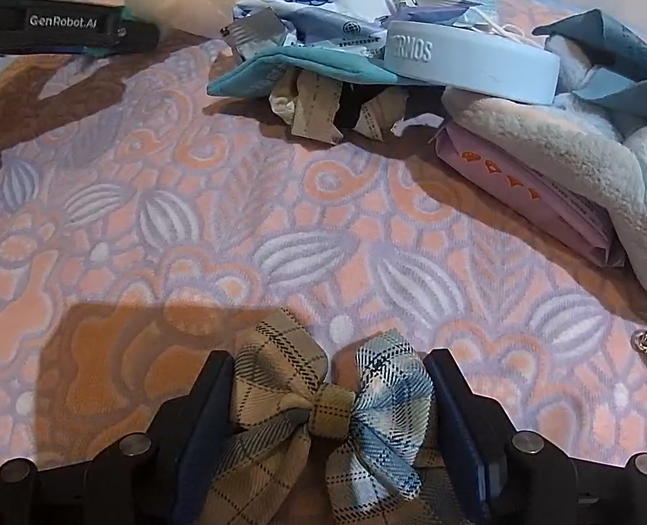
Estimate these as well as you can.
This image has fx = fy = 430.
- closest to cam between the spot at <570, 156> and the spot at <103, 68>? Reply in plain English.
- The nearer one is the spot at <570, 156>.
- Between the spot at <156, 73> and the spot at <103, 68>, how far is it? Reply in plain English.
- About 5 cm apart.
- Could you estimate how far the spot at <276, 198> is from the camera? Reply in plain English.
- Its depth is about 16 cm.
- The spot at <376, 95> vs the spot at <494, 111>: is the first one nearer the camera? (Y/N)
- N
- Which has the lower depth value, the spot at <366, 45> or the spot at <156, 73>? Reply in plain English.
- Pretty sure it's the spot at <366, 45>.
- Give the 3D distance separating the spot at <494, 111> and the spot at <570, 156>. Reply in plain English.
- My estimate is 3 cm.
